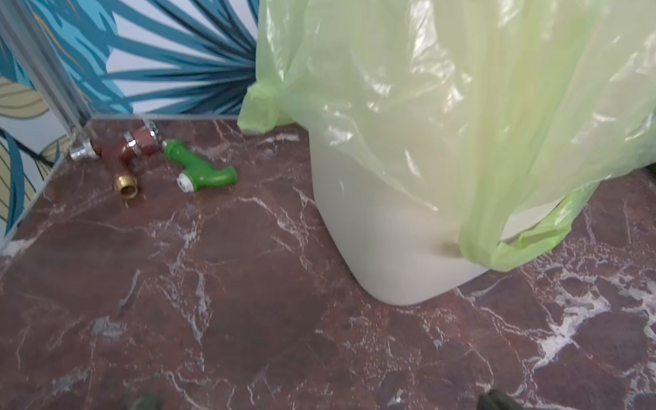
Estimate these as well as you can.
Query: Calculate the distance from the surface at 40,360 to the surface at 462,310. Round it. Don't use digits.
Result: Thirty-eight centimetres
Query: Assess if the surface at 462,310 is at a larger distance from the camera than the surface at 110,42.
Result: No
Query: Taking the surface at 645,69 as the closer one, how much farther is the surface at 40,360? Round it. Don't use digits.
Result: Fifteen centimetres
